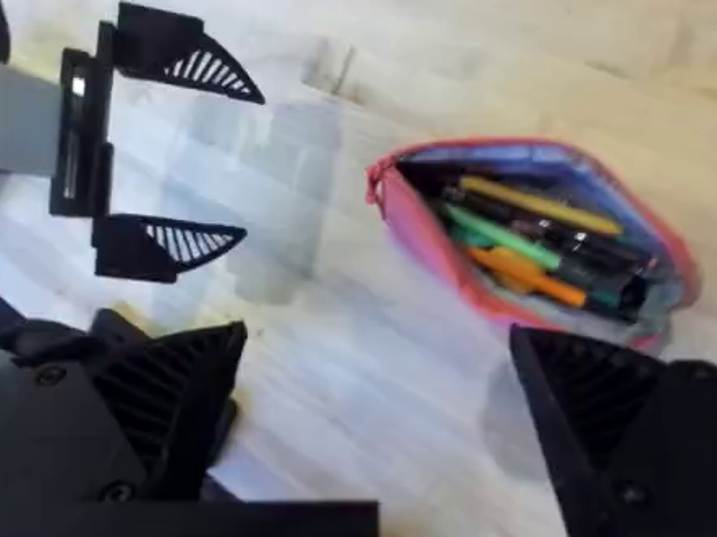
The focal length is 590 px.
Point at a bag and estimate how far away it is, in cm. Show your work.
Position in the image: (513, 159)
Opposite edges: (428, 144), (657, 337)
Size in the image = √((657 - 428)² + (337 - 144)²) = 299 px
Actual size ≈ 18.4 cm
Depth = focal length × actual size / size in the image = 590 × 18.4 / 299 = 36.3 cm
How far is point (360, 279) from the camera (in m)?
0.499
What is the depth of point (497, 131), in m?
0.462
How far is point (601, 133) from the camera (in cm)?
42.8
